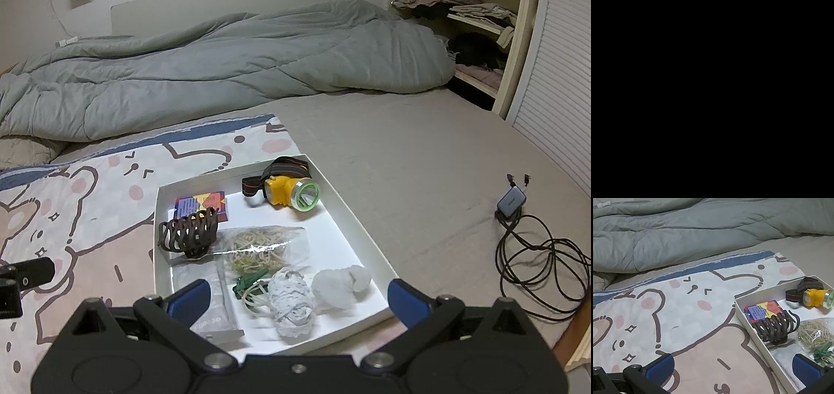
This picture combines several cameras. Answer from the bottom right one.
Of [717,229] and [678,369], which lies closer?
[678,369]

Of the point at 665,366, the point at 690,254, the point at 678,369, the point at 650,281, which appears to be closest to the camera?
the point at 665,366

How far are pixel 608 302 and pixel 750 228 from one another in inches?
26.22

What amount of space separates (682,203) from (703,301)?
2.280 ft

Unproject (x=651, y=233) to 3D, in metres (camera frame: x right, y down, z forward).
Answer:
(-0.276, -0.279, 0.738)

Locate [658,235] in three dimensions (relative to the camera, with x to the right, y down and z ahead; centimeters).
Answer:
(-23.8, -26.3, 72.9)

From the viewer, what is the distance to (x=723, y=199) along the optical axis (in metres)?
0.959

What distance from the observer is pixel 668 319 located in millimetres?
469

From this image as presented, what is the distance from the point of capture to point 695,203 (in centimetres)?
96.9

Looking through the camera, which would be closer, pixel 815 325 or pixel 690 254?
pixel 815 325

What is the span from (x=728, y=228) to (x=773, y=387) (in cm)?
67.7

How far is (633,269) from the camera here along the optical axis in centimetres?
69.3

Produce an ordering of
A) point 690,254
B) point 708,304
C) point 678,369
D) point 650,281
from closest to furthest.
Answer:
point 678,369 < point 708,304 < point 650,281 < point 690,254

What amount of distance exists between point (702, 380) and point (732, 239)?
61.9 cm

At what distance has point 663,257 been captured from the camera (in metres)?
0.704

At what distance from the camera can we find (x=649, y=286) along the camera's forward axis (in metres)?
0.561

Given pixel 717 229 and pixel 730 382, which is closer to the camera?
pixel 730 382

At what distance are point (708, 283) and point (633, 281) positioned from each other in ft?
1.104

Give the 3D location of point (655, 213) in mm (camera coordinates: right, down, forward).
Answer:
(-317, -450, 876)

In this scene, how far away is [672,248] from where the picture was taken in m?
0.712

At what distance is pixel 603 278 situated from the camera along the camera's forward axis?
2.169 feet

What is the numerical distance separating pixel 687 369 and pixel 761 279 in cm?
37.2

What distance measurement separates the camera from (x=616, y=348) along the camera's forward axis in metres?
0.407
